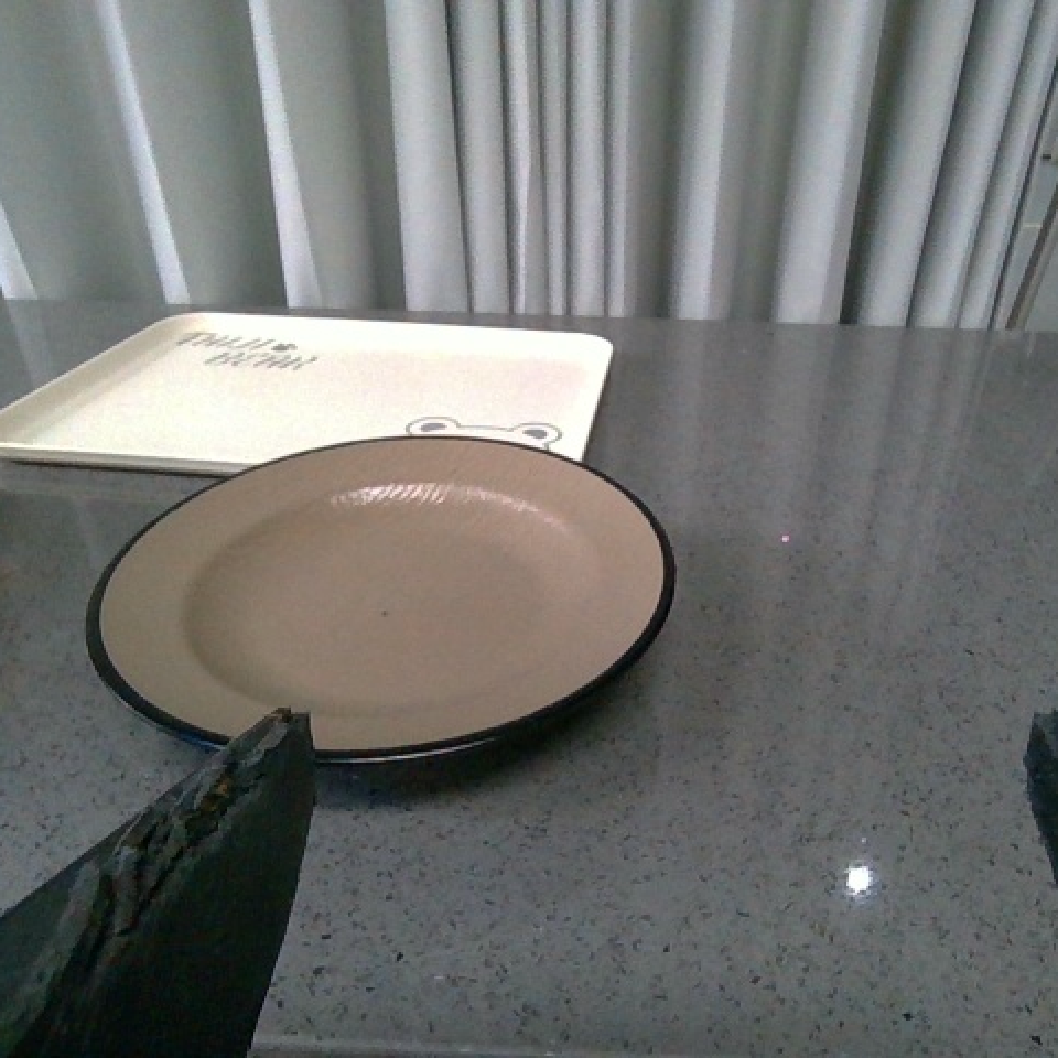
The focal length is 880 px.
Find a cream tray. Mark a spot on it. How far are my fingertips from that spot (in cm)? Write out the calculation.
Where the fingertips would meet: pixel (649, 737), depth ~ 10.0 cm
Cream tray: pixel (292, 386), depth ~ 64.1 cm
Ahead = object depth - fingertip depth = 64.1 - 10.0 = 54.1 cm
Right of the fingertips ~ -21.9 cm
Down from the fingertips ~ -13.5 cm
Straight-line distance = sqrt(ahead**2 + right**2 + down**2) = sqrt(54.1**2 + (-21.9)**2 + (-13.5)**2) = 59.9 cm
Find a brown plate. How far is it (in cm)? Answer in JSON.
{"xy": [380, 587], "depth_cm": 38.7}
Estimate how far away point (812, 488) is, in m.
0.517
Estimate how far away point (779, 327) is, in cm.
78.5
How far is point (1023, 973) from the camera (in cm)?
25.3
